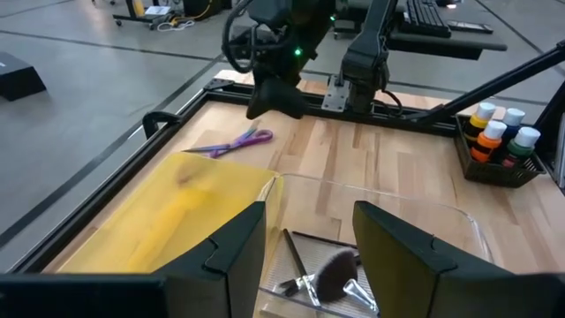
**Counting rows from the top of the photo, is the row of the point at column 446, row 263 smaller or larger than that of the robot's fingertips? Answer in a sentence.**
The row number is larger for the point at column 446, row 263.

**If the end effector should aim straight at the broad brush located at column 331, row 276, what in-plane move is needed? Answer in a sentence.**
Shift 2 inches to the right and 8 inches down.

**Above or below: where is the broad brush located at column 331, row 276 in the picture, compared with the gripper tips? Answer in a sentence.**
The broad brush located at column 331, row 276 appears below the gripper tips in the picture.

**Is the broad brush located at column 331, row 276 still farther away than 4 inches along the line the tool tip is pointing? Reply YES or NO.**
YES

